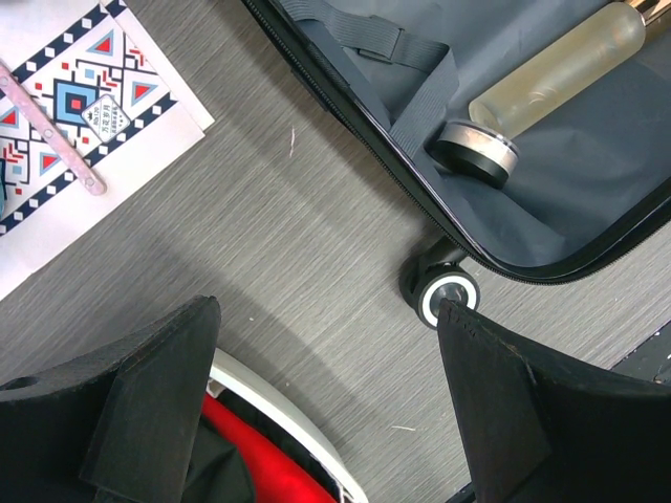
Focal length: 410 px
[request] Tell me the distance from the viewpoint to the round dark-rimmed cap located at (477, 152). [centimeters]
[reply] 29.6
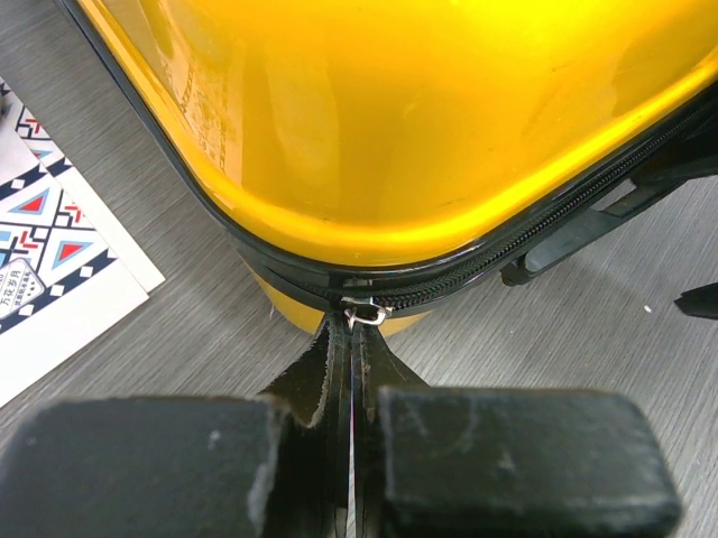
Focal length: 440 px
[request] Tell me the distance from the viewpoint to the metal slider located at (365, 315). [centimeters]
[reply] 13.6
